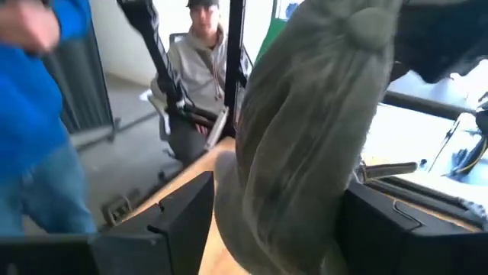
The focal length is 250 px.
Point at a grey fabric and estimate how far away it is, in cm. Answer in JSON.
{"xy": [319, 79], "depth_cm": 8.3}
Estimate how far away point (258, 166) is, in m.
0.092
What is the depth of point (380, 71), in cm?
8.0
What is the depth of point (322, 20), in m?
0.085
